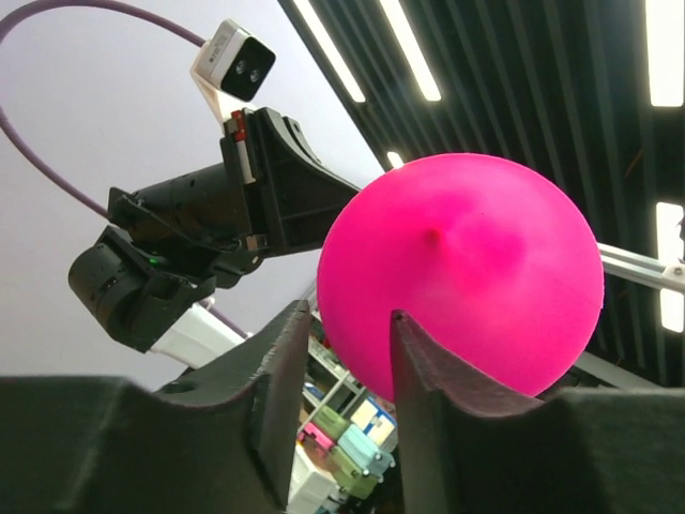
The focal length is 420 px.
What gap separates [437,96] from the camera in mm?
2514

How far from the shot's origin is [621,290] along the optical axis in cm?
287.6

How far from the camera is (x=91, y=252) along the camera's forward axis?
33.1 cm

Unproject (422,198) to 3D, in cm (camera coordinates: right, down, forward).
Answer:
(3.1, -2.6, 17.8)

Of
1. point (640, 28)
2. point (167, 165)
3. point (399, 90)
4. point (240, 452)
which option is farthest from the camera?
point (399, 90)

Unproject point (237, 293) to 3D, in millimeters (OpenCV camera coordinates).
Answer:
(-230, 68, 859)

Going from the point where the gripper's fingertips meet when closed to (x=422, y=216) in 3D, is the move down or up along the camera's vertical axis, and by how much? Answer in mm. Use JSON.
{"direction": "up", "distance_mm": 37}

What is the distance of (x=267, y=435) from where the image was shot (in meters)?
0.083

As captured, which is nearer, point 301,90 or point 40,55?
point 40,55

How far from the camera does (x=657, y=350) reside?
10.311ft

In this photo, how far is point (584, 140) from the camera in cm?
204.3

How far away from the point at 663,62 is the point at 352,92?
2.133 meters

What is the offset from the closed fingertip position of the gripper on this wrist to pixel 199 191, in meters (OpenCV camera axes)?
(-0.107, -0.069, 0.152)

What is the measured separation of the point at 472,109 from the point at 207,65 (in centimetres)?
243.3

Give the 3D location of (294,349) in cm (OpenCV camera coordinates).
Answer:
(-1.6, 2.6, 12.1)

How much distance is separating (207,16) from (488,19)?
1.611m

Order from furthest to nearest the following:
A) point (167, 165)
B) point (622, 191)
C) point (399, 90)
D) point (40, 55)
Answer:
point (399, 90) → point (622, 191) → point (167, 165) → point (40, 55)

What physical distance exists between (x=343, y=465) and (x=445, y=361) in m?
4.253

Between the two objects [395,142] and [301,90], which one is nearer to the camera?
[301,90]

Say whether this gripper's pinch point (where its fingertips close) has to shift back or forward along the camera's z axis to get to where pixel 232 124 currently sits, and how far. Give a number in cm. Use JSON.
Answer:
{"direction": "forward", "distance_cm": 12.8}

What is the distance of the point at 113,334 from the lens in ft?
1.030

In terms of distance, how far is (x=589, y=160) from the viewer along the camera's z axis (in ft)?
6.991

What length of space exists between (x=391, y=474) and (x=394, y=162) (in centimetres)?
299.7

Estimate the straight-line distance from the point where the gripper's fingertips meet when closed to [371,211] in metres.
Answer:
0.052

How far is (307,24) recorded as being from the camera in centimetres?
291.1

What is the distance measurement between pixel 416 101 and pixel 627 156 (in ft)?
4.286

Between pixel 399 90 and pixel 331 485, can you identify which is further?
pixel 331 485
